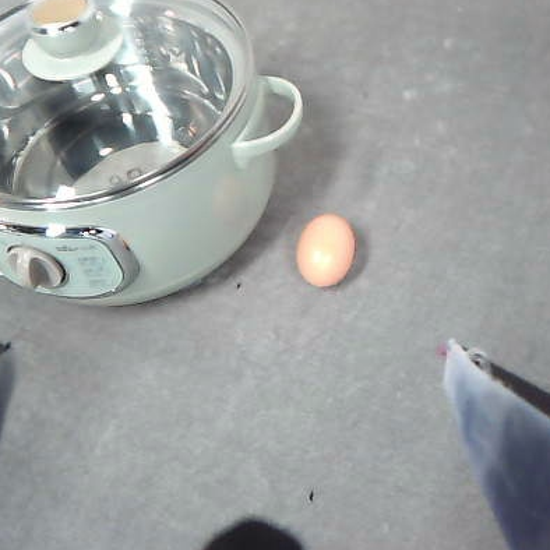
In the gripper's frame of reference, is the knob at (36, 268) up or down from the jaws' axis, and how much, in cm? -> down: 9.5 centimeters
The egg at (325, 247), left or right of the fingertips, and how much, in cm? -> right: 5.9 centimeters
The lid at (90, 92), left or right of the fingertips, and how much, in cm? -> left: 12.5 centimeters
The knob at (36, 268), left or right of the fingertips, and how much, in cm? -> left: 13.5 centimeters
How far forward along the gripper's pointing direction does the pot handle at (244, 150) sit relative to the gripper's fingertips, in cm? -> about 28.9 centimeters
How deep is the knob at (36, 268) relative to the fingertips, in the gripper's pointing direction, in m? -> about 0.260 meters
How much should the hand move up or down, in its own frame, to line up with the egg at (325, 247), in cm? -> down: 9.9 centimeters
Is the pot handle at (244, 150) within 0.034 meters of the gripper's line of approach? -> yes
